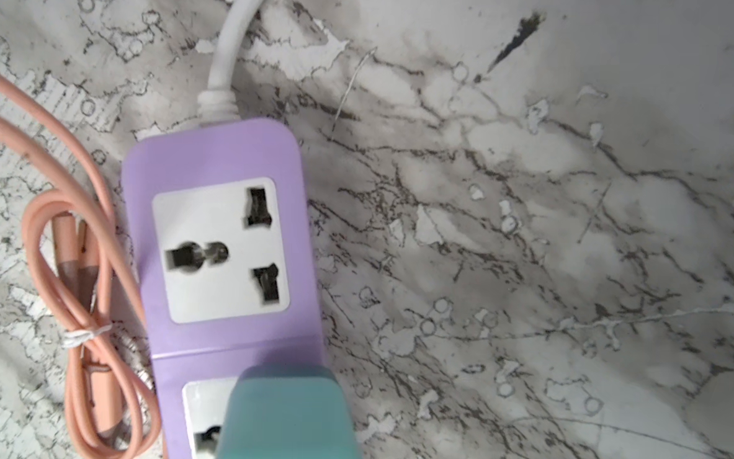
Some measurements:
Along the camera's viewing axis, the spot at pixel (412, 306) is 14.0 cm out.
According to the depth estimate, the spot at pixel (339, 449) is 6.9 cm from the camera.
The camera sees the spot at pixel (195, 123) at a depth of 12.9 cm.
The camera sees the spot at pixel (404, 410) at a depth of 14.2 cm.
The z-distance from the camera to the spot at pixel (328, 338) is 13.8 cm.
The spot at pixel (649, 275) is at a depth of 14.8 cm.
